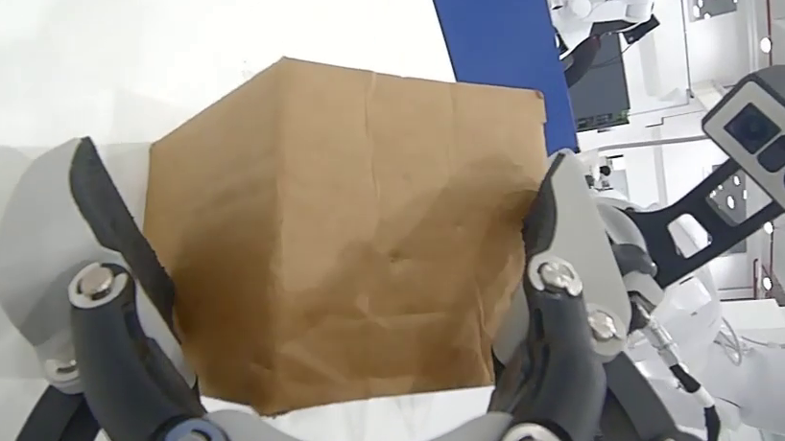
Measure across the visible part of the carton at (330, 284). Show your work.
Real span ~ 8.1 cm
Endpoints: (315, 406), (359, 70)
Span in pixels = sqrt((359 - 315)**2 + (406 - 70)**2) = 339 px
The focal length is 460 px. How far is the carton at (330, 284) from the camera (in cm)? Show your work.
Distance from the camera = focal length * real span / span in pixels = 460 * 8.1 / 339 = 11.0 cm
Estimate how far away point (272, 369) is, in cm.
9.8
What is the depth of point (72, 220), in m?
0.09
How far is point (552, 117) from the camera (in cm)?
114.4
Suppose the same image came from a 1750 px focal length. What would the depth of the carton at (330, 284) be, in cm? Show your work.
Distance from the camera = focal length * real span / span in pixels = 1750 * 8.1 / 339 = 41.8 cm
